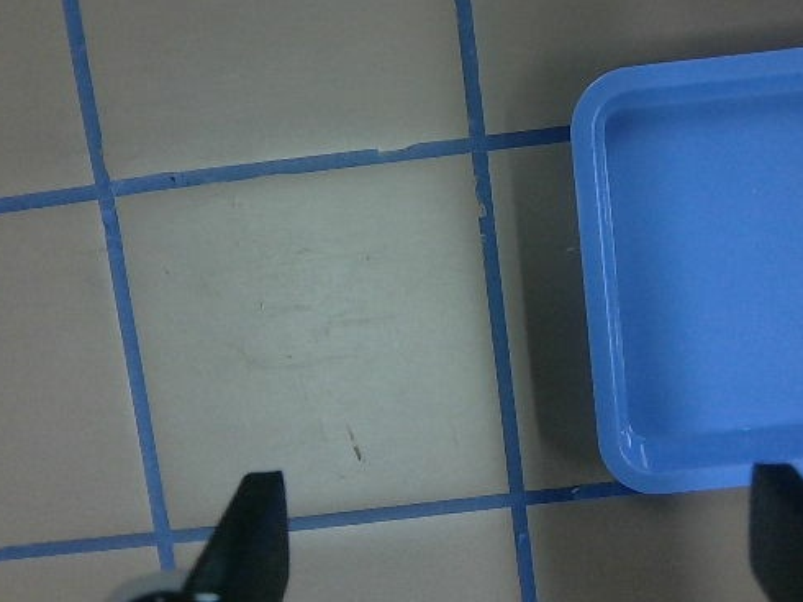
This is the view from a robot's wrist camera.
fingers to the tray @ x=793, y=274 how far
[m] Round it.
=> ~0.39 m
